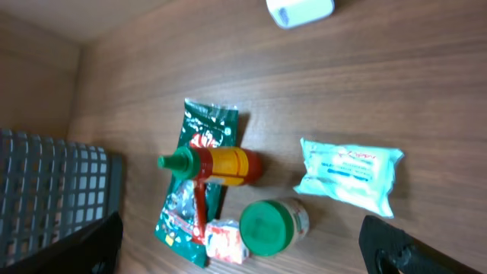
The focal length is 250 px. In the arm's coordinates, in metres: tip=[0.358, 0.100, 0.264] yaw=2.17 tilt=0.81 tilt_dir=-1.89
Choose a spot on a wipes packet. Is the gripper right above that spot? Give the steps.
Wipes packet: at (351, 176)
Where the gripper would land: (350, 197)
Offset right in the image ≈ 0.002 m
Offset up in the image ≈ 0.025 m
Image right, in the arm's axes = (cos(yaw), sin(yaw)) = (cos(2.17), sin(2.17)) = (-0.564, 0.826)
Image up, in the arm's axes = (-sin(yaw), cos(yaw)) = (-0.826, -0.564)
Move = offset right × image right + offset up × image up = 0.002 × (-0.564, 0.826) + 0.025 × (-0.826, -0.564) = (-0.022, -0.012) m
Goal = tip + move = (0.358, 0.100) + (-0.022, -0.012) = (0.336, 0.088) m
Distance to move = √((-0.022)² + (-0.012)²) = 0.025 m
Lined up (within 0.02 m)? 0.025 ≥ 0.02, so no
